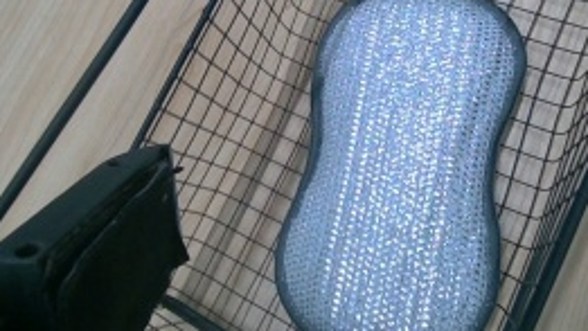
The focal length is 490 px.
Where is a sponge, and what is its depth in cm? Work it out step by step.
Position in the image: (404, 192)
Endpoints: (312, 156), (492, 195)
Size in the image = sqrt((492 - 312)^2 + (195 - 156)^2) = 184 px
True size: about 7.9 cm
Distance = focal length * true size / size in the image = 490 * 7.9 / 184 = 21.0 cm
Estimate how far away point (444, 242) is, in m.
0.20
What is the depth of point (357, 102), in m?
0.22
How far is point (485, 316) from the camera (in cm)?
19.2
